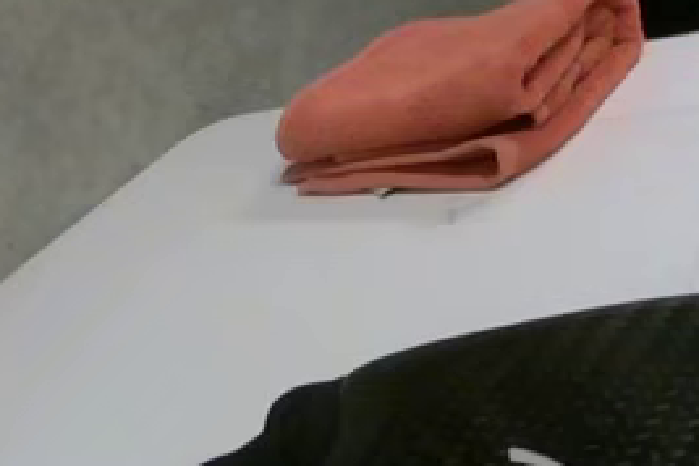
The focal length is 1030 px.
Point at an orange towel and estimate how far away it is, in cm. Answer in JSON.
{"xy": [454, 103], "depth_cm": 62.8}
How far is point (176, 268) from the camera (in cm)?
68.3
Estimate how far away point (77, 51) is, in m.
0.891
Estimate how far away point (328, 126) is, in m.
0.693
